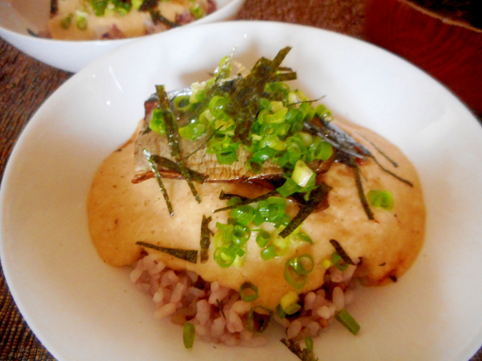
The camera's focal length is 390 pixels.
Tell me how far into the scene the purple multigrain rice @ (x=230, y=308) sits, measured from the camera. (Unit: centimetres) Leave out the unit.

14.7

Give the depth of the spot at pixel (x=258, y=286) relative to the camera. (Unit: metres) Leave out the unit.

0.149

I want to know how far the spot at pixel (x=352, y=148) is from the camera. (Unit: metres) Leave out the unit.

0.164

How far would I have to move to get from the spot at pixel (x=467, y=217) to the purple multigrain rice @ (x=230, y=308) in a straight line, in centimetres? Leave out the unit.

9.6

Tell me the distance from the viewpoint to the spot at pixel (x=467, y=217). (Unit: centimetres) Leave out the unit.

14.6

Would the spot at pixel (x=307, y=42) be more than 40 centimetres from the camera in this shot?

nope

